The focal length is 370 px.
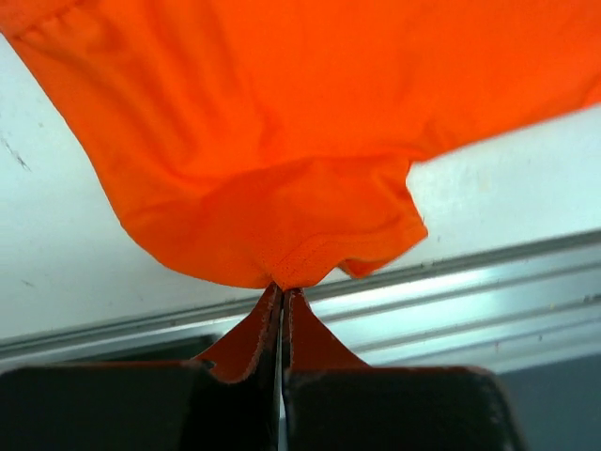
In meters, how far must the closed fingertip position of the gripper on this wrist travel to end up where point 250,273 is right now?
0.089

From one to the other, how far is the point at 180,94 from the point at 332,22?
0.319 feet

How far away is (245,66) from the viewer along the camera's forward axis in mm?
210

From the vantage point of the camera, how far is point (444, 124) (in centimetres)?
22.9

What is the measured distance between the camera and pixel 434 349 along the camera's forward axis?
0.272 metres

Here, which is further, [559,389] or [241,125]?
[559,389]

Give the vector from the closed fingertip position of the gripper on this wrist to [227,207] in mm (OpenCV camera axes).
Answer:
(-40, -38, 77)

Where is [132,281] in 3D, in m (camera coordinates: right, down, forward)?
(-0.118, 0.036, 0.247)

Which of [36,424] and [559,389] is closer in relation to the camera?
[36,424]

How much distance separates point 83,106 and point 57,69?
2.3 cm

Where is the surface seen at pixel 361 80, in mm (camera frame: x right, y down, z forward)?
(33, -90, 220)

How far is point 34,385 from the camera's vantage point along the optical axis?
1.29 inches

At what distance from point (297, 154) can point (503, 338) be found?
20.8cm

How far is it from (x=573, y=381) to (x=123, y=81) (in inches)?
15.18

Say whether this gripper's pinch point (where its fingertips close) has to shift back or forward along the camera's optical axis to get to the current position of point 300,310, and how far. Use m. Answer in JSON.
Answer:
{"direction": "back", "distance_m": 0.036}

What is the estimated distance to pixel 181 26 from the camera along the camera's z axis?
199 mm

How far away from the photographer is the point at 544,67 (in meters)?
0.228

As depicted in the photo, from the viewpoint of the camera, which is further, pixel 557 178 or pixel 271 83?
pixel 557 178

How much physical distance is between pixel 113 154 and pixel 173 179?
3.6 cm

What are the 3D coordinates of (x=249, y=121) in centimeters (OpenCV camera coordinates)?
(-3.4, -6.4, 21.8)

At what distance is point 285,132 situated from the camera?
0.223 metres

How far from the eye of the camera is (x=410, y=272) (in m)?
0.262

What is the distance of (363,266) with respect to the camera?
0.802ft

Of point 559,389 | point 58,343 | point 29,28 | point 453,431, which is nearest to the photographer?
point 453,431

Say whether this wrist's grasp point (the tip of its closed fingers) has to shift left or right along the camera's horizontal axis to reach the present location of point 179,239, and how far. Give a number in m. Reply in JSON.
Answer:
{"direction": "left", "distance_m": 0.070}

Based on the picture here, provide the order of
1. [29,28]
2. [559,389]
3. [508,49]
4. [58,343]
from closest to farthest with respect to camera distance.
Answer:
1. [29,28]
2. [508,49]
3. [58,343]
4. [559,389]

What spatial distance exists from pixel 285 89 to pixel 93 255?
165 millimetres
